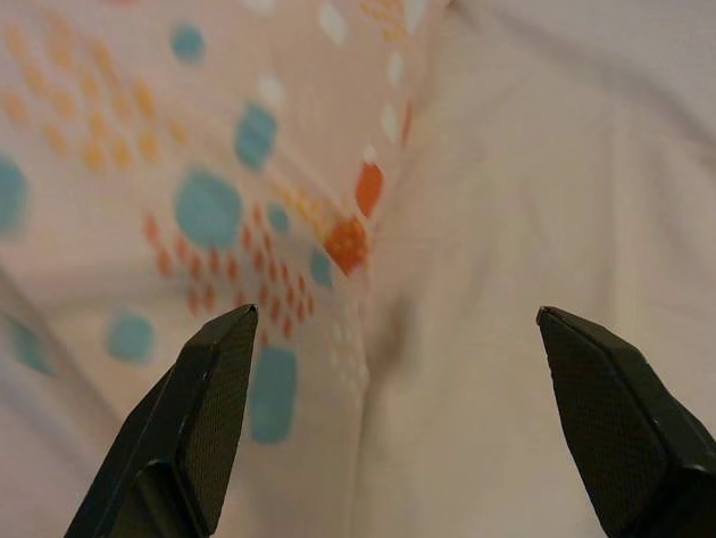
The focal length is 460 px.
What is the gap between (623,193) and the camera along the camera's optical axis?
25.8cm

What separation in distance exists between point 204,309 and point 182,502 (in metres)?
0.09

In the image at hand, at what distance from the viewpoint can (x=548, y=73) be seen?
0.29 metres

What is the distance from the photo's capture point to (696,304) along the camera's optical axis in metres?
0.23

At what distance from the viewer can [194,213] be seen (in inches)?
6.11

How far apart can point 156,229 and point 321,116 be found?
9.4cm

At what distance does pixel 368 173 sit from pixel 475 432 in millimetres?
138

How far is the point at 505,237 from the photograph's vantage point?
0.26m

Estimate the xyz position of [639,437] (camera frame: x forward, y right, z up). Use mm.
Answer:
(73, 45, -27)

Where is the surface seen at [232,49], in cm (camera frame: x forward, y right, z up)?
(17.3, -4.7, 8.3)

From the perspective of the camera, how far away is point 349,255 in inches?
8.64

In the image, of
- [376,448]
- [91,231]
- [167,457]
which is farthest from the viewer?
[376,448]

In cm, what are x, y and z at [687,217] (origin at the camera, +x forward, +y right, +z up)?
(24.9, 17.9, 2.8)

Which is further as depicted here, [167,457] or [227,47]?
[227,47]

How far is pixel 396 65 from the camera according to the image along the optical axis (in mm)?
245

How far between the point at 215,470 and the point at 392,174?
20.3cm

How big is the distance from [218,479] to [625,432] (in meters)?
0.07

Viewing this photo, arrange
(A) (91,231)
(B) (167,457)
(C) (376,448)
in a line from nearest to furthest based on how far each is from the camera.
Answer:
1. (B) (167,457)
2. (A) (91,231)
3. (C) (376,448)

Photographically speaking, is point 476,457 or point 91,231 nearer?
point 91,231

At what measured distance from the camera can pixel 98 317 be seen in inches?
5.31

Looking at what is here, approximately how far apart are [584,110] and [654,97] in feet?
0.13

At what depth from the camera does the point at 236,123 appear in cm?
17.2

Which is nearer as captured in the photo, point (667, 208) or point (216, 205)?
point (216, 205)
